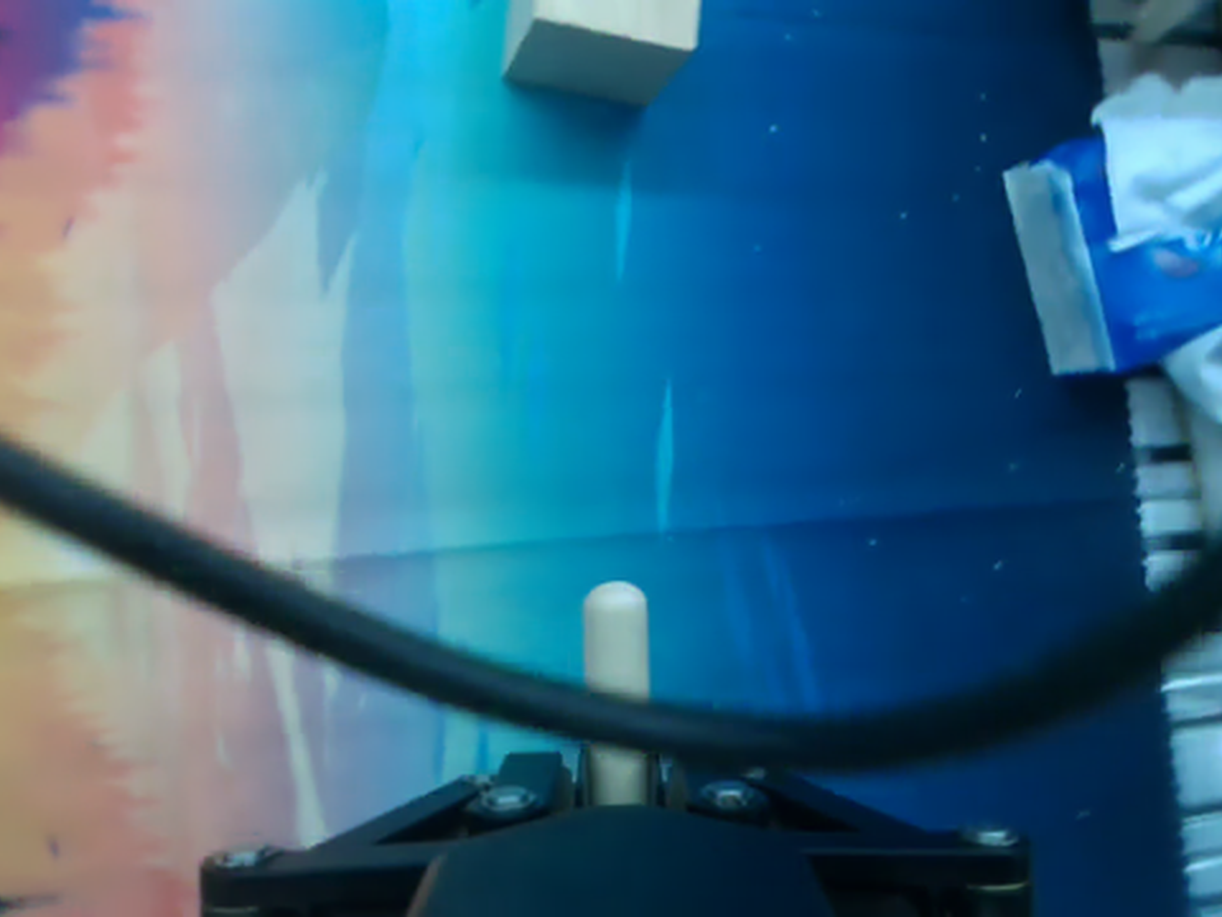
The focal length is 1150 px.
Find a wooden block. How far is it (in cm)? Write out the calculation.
Position in the image: (607, 49)
Opposite edges: (507, 52), (691, 52)
Apparent size = 691 − 507 = 184 px
Actual size ≈ 6.8 cm
Distance from the camera = focal length × actual size / apparent size = 1150 × 6.8 / 184 = 42.5 cm
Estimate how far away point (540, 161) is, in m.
0.451
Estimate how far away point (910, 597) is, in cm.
47.9
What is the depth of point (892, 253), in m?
0.491
